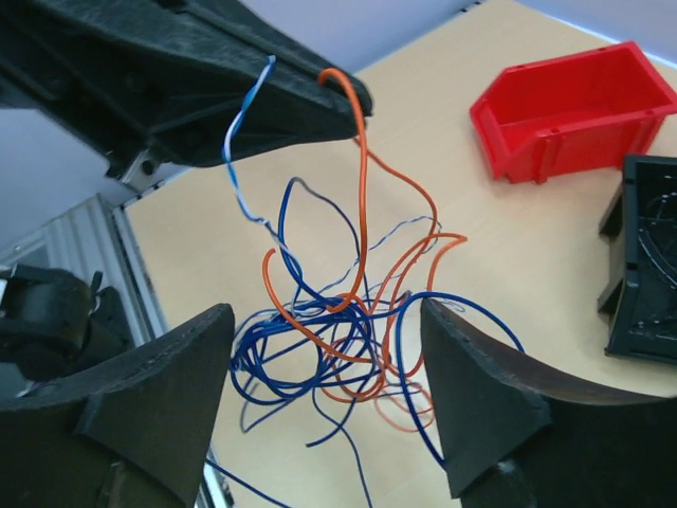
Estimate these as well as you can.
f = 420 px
1. What's the camera depth reading for the point at column 552, row 310 (centimetres)? Just the number.
39.6
2. Which is nearest the camera out of the point at column 328, row 402 and the point at column 610, row 330?
point at column 610, row 330
3. Which one is closer to the lens, the point at column 201, row 177 or the point at column 16, row 84, in this image?
point at column 16, row 84
4. Along the viewing direction, how far away is the point at column 438, row 358 (centimetres)? Just the number.
11.8
5. Tell me the distance from the viewpoint to the point at column 592, row 58. In centimetres, please. Just the number.
46.4
6. How much distance lies between the point at column 592, row 58 and the point at column 328, row 402, point to point (centimetres)? Just the number.
47.1
